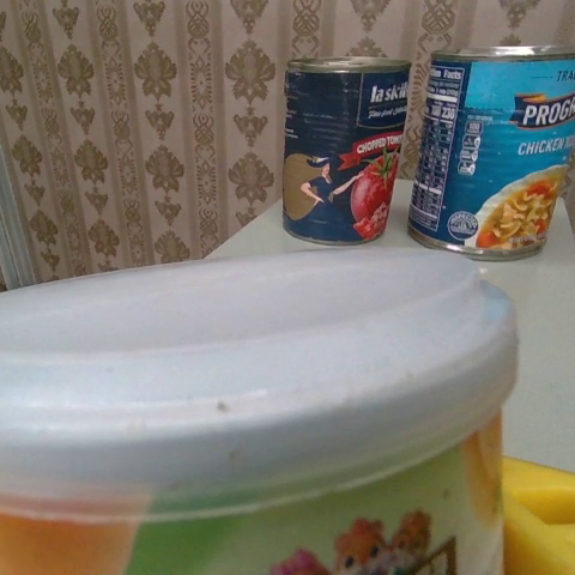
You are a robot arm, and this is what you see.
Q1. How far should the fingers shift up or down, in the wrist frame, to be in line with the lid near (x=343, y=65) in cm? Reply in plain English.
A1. In the wrist view, the vertical jog that puts the tool tip in line with the lid near (x=343, y=65) is 7.4 cm up.

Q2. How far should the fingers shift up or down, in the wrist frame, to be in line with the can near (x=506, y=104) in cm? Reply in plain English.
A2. In the wrist view, the vertical jog that puts the tool tip in line with the can near (x=506, y=104) is 5.6 cm up.

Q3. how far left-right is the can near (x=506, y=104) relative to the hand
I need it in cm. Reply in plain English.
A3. The lateral move that lines the hand up with the can near (x=506, y=104) is 14.1 cm to the right.

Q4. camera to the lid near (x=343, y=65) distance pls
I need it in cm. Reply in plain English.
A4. The lid near (x=343, y=65) lies at roughly 25.8 cm from the camera.

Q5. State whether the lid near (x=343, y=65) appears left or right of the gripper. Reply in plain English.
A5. To reach the lid near (x=343, y=65), the hand has to go right.

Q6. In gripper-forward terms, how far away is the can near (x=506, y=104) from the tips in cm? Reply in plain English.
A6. Depth-wise, along the approach, the can near (x=506, y=104) lies in front of the fingers by 18.5 cm.

